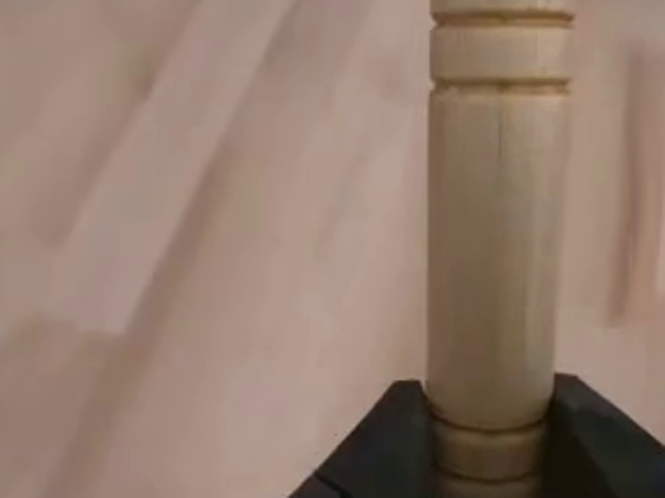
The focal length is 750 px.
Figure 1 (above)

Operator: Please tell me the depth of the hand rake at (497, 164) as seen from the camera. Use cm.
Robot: Maybe 8.5 centimetres.
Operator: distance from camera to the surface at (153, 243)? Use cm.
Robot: The surface at (153, 243) sits about 35.8 centimetres away.
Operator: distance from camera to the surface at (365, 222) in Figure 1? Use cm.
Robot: Somewhere near 37.2 centimetres.
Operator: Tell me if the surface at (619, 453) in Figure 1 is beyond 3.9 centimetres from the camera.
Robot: Yes.
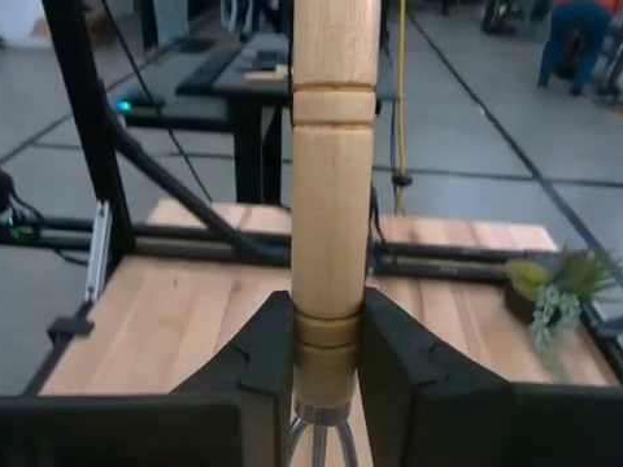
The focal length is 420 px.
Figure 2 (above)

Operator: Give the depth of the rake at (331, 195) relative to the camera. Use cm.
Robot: 8.7 centimetres.
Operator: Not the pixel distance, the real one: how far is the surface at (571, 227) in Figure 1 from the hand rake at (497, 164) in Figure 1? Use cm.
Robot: approx 31.2 centimetres
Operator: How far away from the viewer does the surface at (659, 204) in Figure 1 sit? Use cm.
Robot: That's 39.1 centimetres.
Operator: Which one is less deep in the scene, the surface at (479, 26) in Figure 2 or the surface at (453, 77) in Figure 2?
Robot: The surface at (453, 77) in Figure 2 is in front.
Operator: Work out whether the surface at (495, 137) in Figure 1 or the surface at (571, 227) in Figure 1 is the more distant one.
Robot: The surface at (571, 227) in Figure 1 lies farther out.
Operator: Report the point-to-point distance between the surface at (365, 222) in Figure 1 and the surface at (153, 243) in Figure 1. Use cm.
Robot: Approximately 10.1 centimetres.
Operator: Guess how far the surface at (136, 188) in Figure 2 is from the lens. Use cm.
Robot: That's 242.9 centimetres.
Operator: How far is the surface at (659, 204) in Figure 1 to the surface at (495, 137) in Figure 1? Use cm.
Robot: About 34.5 centimetres, straight-line.
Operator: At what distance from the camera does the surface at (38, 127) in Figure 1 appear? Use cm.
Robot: I'd estimate 38.8 centimetres.
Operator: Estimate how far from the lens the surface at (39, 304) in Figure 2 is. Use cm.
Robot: Roughly 172.2 centimetres.
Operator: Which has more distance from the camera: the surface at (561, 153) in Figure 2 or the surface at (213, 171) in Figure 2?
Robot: The surface at (561, 153) in Figure 2, by depth.
